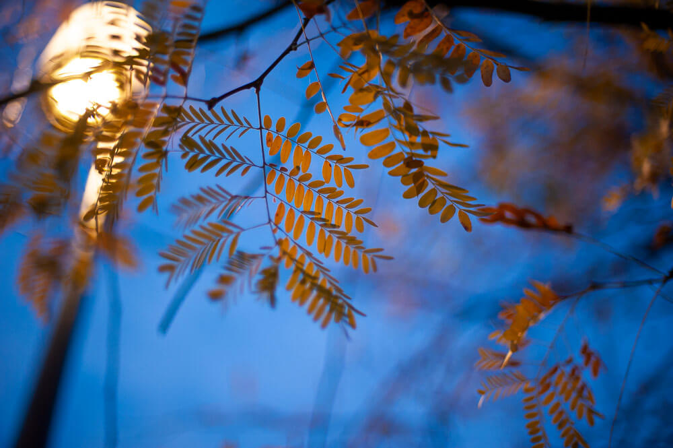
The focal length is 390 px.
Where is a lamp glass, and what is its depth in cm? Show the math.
Pixel: (85, 89)
Endpoints: (49, 93), (119, 85)
Size in the image = √((119 − 49)² + (93 − 85)²) = 70 px
Real size ≈ 27.0 cm
Depth = focal length × real size ÷ size in the image = 390 × 27.0 ÷ 70 = 150.4 cm
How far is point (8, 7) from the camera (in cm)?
233.7
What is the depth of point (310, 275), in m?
1.48
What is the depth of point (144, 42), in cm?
116.8
